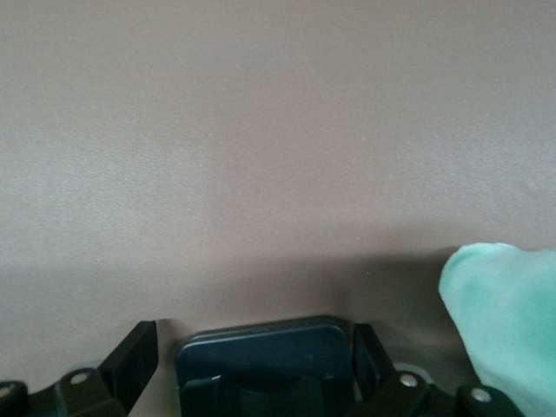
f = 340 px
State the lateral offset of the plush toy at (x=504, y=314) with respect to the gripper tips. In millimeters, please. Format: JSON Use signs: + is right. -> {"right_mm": 84}
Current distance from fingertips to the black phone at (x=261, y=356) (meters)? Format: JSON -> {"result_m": 0.023}
